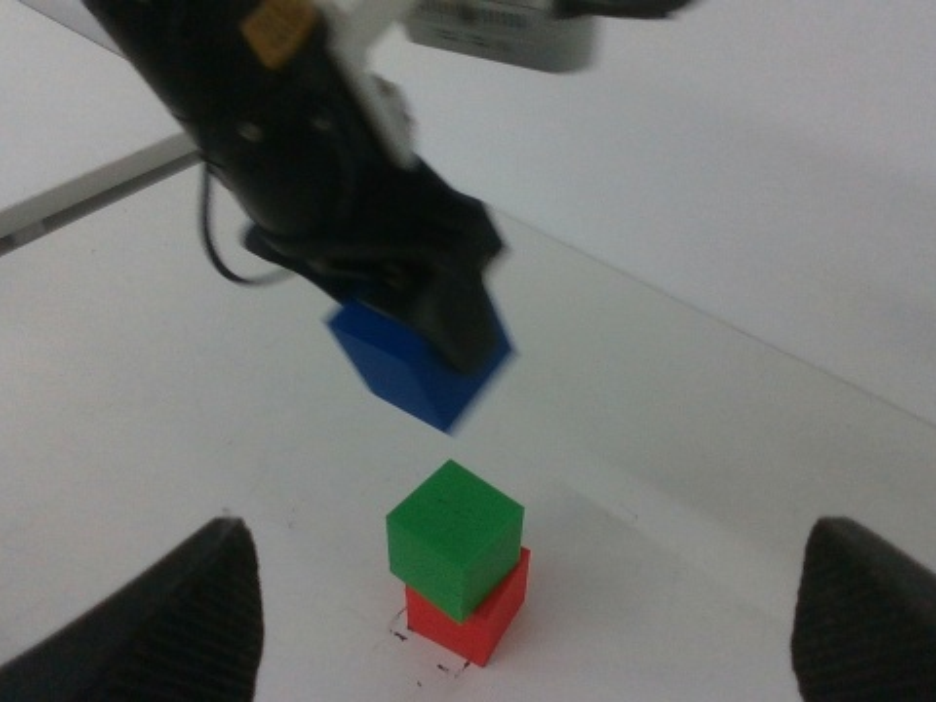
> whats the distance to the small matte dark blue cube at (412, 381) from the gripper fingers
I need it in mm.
227
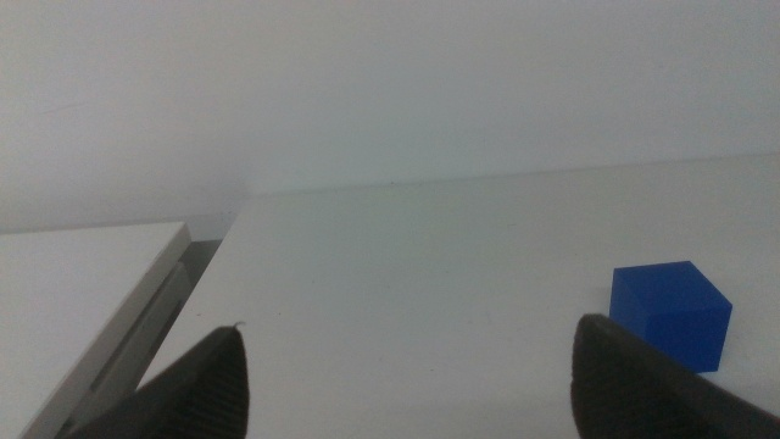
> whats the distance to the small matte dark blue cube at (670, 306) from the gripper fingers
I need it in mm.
254
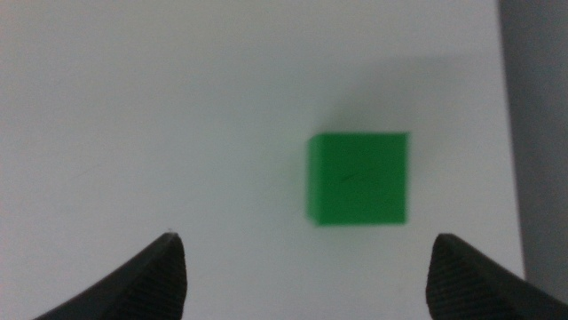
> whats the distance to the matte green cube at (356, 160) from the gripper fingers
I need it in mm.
106
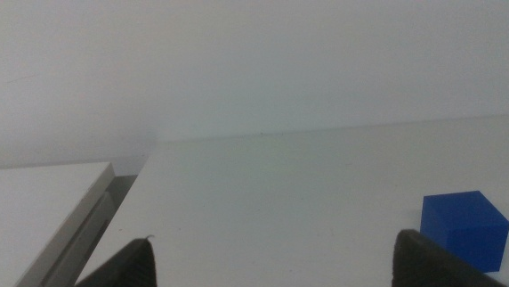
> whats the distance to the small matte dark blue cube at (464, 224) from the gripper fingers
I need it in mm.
254
